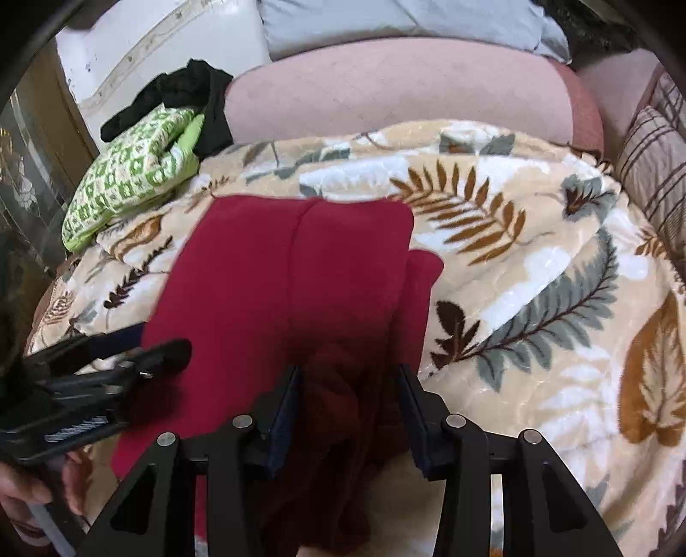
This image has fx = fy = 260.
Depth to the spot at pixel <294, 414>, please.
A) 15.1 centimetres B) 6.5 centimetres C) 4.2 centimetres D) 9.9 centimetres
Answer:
D
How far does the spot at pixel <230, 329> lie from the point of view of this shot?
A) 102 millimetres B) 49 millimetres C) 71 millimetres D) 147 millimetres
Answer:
D
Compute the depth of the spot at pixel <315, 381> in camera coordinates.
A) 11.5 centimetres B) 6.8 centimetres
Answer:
A
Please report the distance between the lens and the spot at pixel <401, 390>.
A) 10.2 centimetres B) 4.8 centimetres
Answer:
A
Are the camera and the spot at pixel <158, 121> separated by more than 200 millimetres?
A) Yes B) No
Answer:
A
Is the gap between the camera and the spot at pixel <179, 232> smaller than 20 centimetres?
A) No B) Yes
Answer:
A
